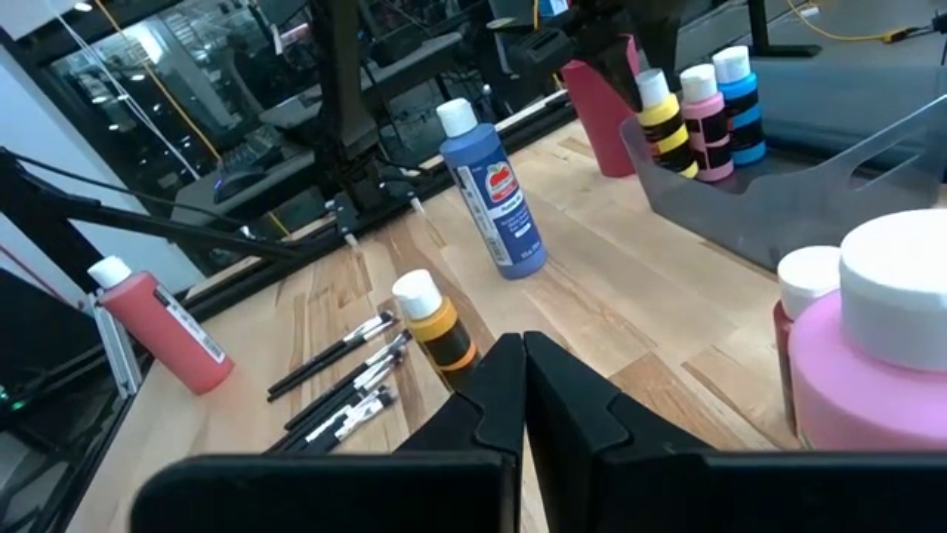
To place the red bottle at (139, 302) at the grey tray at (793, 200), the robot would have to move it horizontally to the right in the image.
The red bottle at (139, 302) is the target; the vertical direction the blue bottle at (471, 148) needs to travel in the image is down.
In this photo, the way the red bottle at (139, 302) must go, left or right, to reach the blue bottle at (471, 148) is right.
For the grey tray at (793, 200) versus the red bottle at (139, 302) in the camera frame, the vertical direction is up.
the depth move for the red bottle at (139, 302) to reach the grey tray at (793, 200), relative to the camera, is closer
